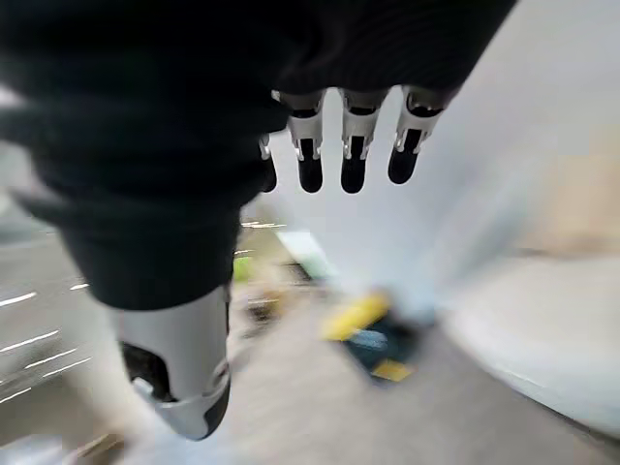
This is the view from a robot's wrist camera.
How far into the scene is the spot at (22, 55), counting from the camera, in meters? Roughly 0.072 m from the viewpoint.
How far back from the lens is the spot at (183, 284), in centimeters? It's about 9.0 cm away.
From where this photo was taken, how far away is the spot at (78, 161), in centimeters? Estimated at 6.2 cm.
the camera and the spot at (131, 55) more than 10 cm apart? no
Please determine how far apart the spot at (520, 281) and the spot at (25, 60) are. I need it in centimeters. Somewhere around 101.8 cm.
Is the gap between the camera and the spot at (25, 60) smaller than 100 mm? yes
